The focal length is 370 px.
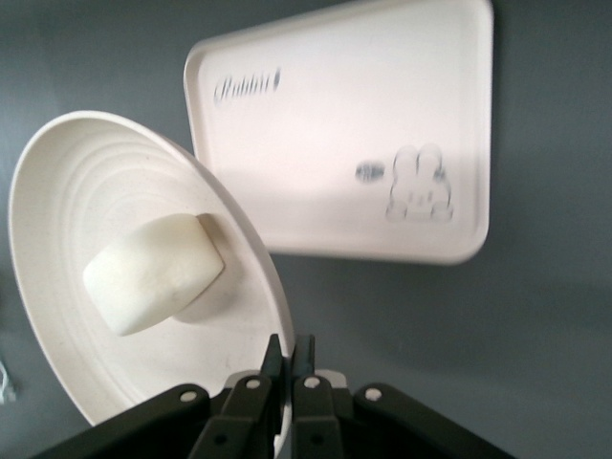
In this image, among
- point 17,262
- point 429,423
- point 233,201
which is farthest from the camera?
point 17,262

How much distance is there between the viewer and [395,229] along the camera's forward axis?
1.161ft

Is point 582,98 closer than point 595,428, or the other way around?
point 582,98

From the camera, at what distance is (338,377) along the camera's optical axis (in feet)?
0.474

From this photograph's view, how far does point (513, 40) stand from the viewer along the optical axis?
0.277 meters

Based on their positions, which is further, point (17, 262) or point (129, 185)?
point (17, 262)

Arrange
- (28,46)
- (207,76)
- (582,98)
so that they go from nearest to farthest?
1. (582,98)
2. (207,76)
3. (28,46)

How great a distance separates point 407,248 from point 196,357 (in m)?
0.226

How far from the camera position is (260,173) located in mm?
405

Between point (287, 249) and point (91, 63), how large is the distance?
358 millimetres

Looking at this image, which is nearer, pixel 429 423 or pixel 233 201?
pixel 429 423

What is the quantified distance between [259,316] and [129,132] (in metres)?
0.098

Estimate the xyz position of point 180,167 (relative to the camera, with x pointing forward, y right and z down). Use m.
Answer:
(0.159, -0.055, -0.027)

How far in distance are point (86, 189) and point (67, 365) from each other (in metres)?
0.109

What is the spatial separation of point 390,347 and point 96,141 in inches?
13.12

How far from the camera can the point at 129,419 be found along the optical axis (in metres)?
0.102

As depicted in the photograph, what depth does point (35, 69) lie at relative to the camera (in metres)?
0.528

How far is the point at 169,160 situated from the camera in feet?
0.523

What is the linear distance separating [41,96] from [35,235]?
45.8 centimetres

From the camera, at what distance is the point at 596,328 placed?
11.87 inches

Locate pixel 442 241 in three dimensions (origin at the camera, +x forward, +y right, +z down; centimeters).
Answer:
(33.7, 12.2, 1.0)

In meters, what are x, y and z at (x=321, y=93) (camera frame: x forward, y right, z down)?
(0.351, 0.013, -0.131)

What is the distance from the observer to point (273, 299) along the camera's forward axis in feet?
0.472
